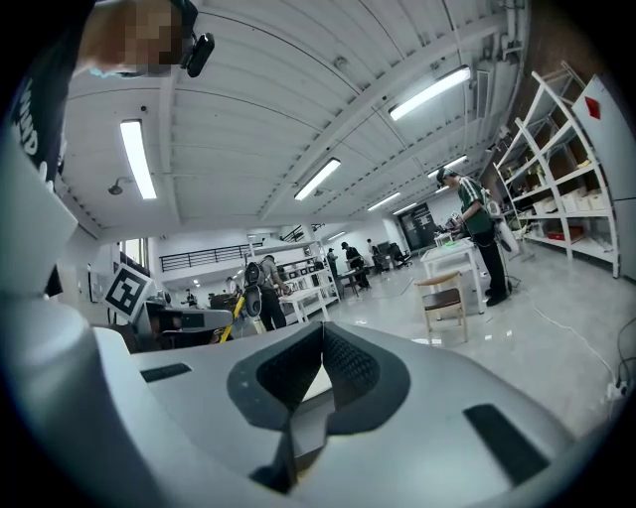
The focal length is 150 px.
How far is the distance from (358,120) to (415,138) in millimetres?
1562

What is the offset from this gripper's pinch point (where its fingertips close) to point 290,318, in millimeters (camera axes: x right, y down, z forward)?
(-699, 1545, 3242)

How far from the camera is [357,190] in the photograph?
12.717 ft

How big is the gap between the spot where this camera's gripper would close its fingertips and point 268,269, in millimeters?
2323

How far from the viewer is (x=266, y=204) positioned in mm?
3426

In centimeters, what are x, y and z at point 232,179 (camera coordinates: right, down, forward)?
(-156.5, -128.8, 228.9)

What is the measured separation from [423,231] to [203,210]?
626.7cm

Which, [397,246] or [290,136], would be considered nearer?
[290,136]

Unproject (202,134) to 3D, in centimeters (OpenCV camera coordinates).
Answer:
(-146.3, -145.5, 128.3)

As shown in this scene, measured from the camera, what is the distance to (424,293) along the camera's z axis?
2.43 meters

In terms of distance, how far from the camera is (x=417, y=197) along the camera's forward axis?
4.27 meters

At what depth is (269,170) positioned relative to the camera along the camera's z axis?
7.978ft

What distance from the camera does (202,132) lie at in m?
1.26

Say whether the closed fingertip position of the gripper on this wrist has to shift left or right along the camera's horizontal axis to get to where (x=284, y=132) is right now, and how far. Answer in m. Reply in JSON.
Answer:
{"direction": "left", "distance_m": 0.493}

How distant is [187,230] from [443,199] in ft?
23.61

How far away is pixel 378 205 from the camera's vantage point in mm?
4485

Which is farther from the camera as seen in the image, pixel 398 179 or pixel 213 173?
pixel 398 179

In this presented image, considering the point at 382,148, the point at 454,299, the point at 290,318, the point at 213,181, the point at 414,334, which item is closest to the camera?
the point at 454,299

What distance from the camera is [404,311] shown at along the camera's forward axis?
2122 millimetres

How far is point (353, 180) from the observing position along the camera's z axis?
3.60 meters

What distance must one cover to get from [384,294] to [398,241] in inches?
83.02

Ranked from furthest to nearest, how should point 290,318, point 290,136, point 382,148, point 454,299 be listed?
point 290,318, point 382,148, point 290,136, point 454,299

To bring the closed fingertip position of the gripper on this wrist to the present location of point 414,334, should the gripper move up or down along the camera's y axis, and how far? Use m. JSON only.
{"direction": "down", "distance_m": 0.910}

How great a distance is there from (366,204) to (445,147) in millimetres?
2889

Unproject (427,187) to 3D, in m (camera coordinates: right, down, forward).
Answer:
(3.451, -2.085, 4.024)

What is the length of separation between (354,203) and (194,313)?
5.08 metres

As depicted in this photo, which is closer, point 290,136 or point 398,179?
point 290,136
